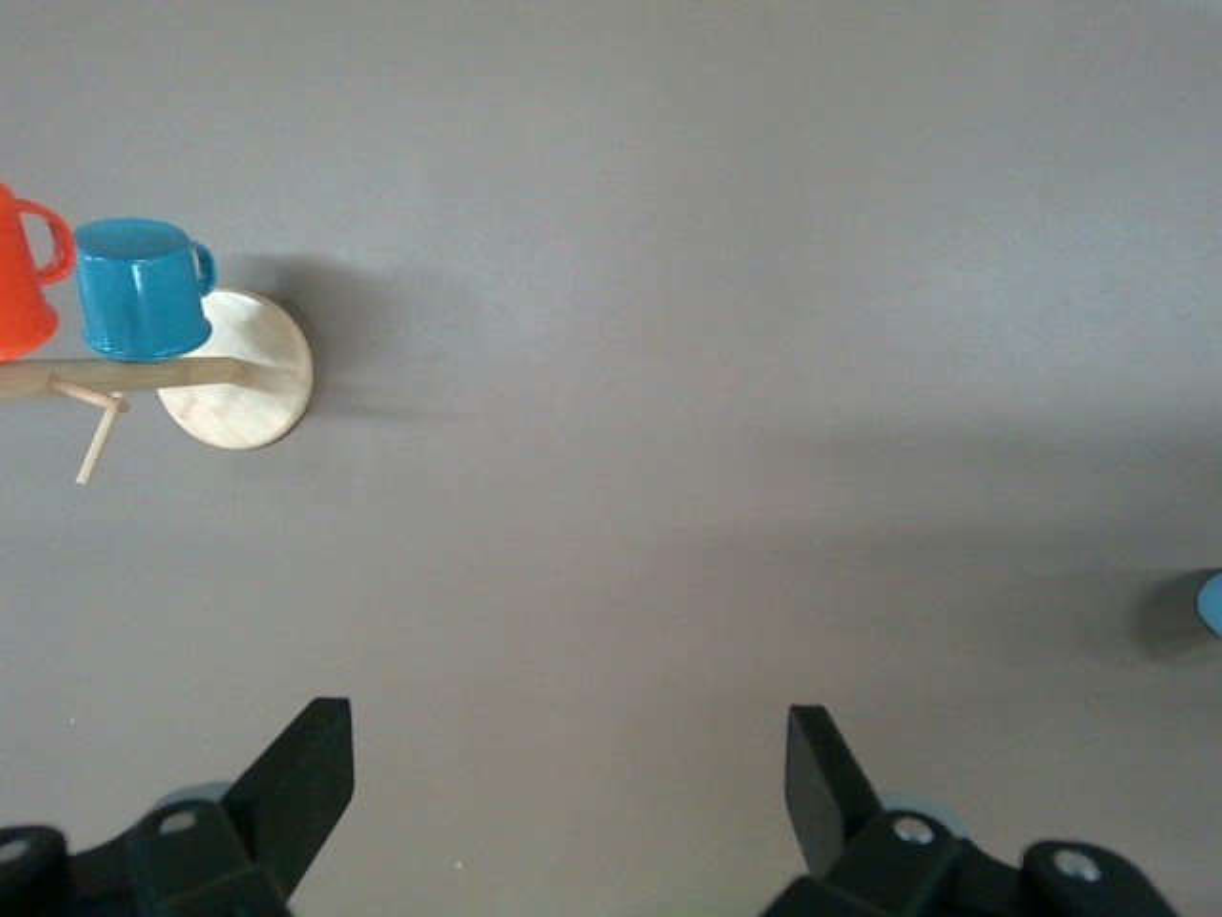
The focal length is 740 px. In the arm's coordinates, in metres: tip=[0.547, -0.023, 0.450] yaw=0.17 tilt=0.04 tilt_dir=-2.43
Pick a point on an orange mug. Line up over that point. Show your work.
Orange mug: at (27, 316)
Going straight down, the gripper lands at: (623, 482)
Gap right in the image ≈ -0.280 m
Gap up in the image ≈ 0.120 m
Image right, in the arm's axes = (cos(yaw), sin(yaw)) = (cos(0.17), sin(0.17)) = (0.986, 0.169)
Image up, in the arm's axes = (-sin(yaw), cos(yaw)) = (-0.169, 0.986)
Move = gap right × image right + gap up × image up = -0.280 × (0.986, 0.169) + 0.120 × (-0.169, 0.986) = (-0.296, 0.071) m
New position = tip + move = (0.547, -0.023) + (-0.296, 0.071) = (0.251, 0.048) m
Length of the move = √((-0.296)² + 0.071²) = 0.304 m
Already lined up (within 0.02 m)? 0.304 ≥ 0.02, so no
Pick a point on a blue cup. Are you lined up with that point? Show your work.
Blue cup: at (146, 277)
Going straight down, the gripper lands at: (623, 482)
Gap right in the image ≈ -0.285 m
Gap up in the image ≈ 0.152 m
Image right, in the arm's axes = (cos(yaw), sin(yaw)) = (cos(0.17), sin(0.17)) = (0.986, 0.169)
Image up, in the arm's axes = (-sin(yaw), cos(yaw)) = (-0.169, 0.986)
Move = gap right × image right + gap up × image up = -0.285 × (0.986, 0.169) + 0.152 × (-0.169, 0.986) = (-0.307, 0.102) m
New position = tip + move = (0.547, -0.023) + (-0.307, 0.102) = (0.240, 0.079) m
Length of the move = √((-0.307)² + 0.102²) = 0.324 m
Lined up (within 0.02 m)? 0.324 ≥ 0.02, so no
